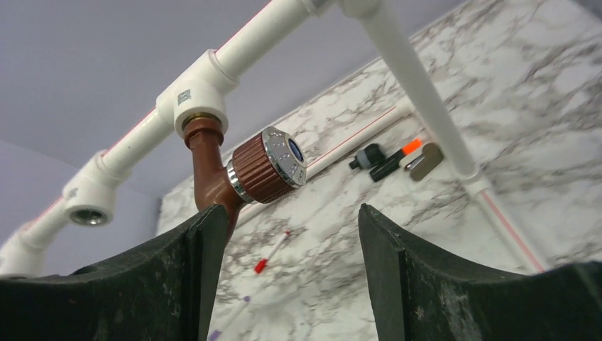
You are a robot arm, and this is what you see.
**Can you tell me which is farther away, the spot at (35, 317) or the spot at (512, 246)?
A. the spot at (512, 246)
B. the spot at (35, 317)**
A

**Could you estimate how far the spot at (466, 215) is from the camera?
A. 17.4 in
B. 32.6 in**
A

**Does the camera see the spot at (446, 152) at a greater distance than the spot at (59, 62)?
A. Yes
B. No**
B

